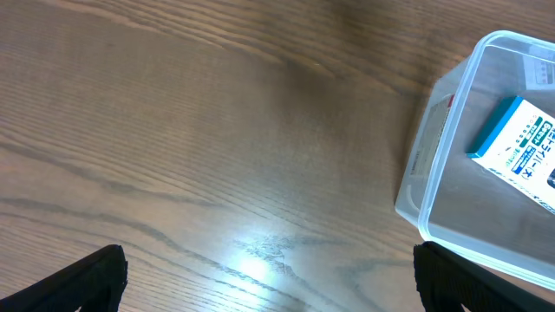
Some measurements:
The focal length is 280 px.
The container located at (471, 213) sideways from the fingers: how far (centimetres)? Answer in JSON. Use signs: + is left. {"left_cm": -21.7}
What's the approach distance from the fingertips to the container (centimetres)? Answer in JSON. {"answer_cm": 18.5}
